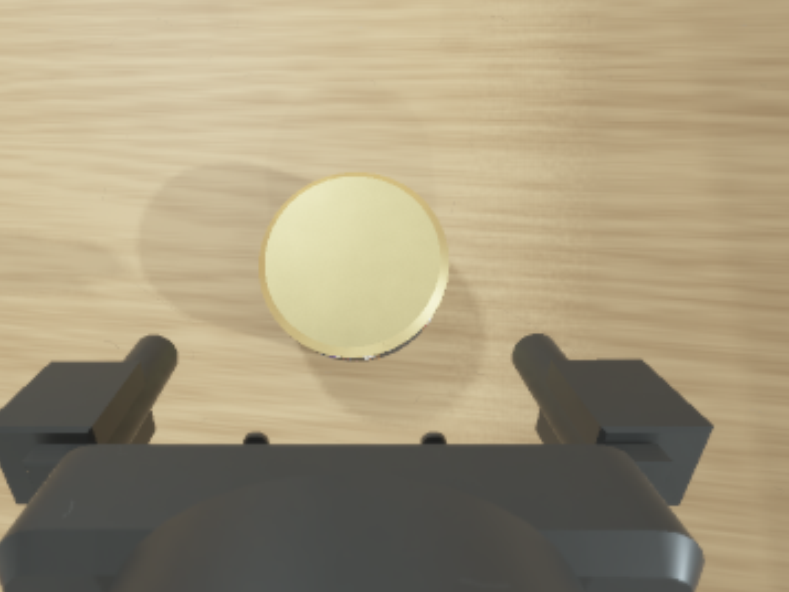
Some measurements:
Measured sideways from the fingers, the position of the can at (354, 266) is 5 mm to the right.
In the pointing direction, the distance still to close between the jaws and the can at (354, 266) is 68 mm.
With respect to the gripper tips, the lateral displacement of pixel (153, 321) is 100 mm to the left.
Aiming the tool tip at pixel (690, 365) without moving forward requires 159 mm to the right and 41 mm down.
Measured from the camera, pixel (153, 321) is 248 mm away.
